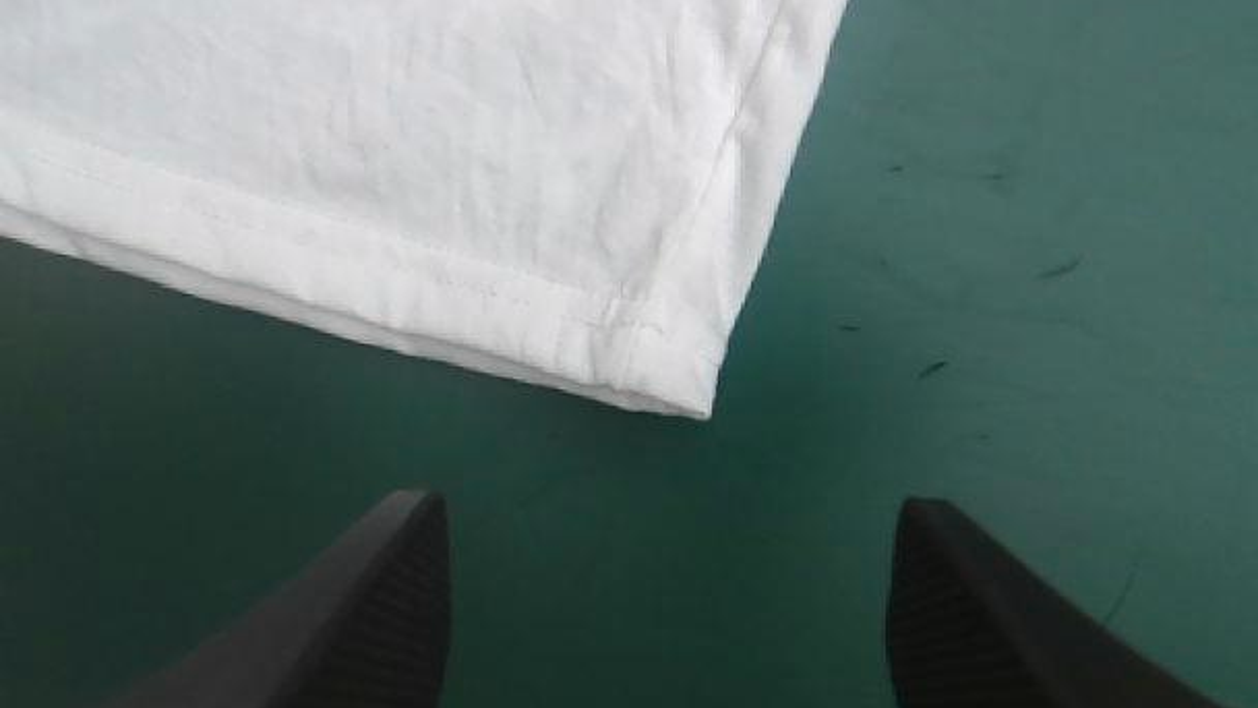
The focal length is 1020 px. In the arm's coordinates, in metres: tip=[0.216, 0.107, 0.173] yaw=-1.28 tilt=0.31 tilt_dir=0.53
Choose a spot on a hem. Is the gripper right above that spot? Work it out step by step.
Hem: at (669, 394)
Spot straight below the gripper: (698, 429)
Error right in the image ≈ -0.006 m
Error up in the image ≈ 0.009 m
Image right, in the arm's axes = (cos(yaw), sin(yaw)) = (cos(-1.28), sin(-1.28)) = (0.287, -0.958)
Image up, in the arm's axes = (-sin(yaw), cos(yaw)) = (0.958, 0.287)
Move = error right * image right + error up * image up = -0.006 * (0.287, -0.958) + 0.009 * (0.958, 0.287) = (0.007, 0.008) m
Goal = tip + move = (0.216, 0.107) + (0.007, 0.008) = (0.223, 0.115) m
Distance to move = sqrt(0.007^2 + 0.008^2) = 0.011 m
Lined up (within 0.02 m)? 0.011 < 0.02, so yes
